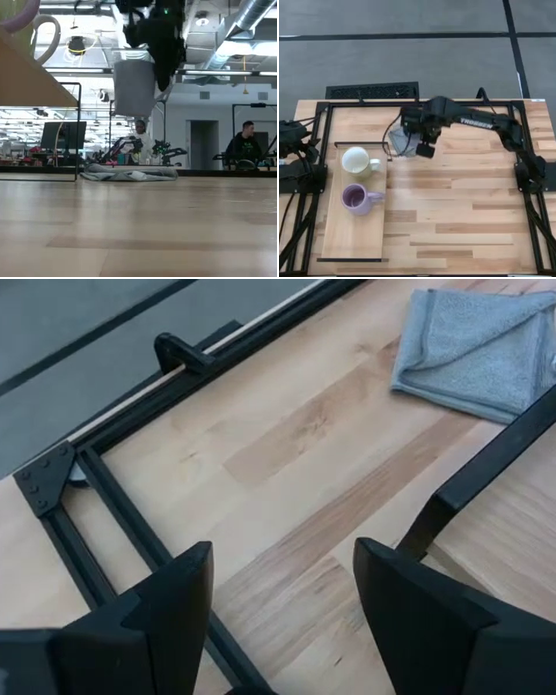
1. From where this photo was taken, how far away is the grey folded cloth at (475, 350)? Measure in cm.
41.0
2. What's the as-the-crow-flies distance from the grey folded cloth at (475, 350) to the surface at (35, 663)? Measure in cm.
46.8
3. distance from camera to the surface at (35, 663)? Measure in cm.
3.4
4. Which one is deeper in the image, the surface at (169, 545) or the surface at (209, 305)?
surface at (209, 305)
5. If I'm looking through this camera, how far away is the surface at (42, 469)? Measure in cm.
34.2
